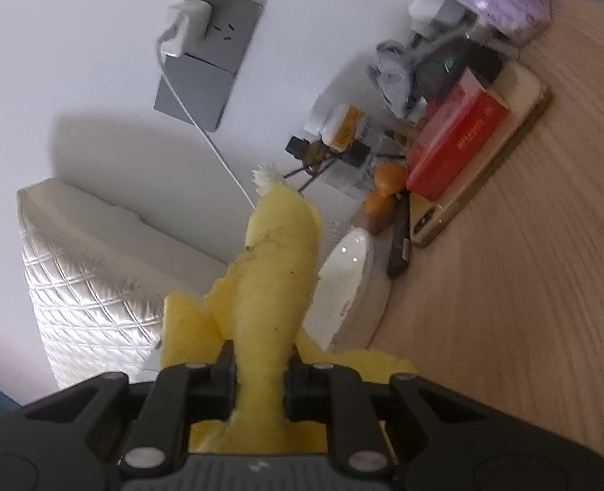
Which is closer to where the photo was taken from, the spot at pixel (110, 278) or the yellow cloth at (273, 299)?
the yellow cloth at (273, 299)
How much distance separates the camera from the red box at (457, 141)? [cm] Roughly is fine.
21 cm
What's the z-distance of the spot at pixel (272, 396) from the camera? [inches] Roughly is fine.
4 in
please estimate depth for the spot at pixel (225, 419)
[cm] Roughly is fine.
8 cm
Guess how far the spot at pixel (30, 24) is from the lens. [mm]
361 mm
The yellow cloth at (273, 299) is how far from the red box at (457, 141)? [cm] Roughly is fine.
16 cm
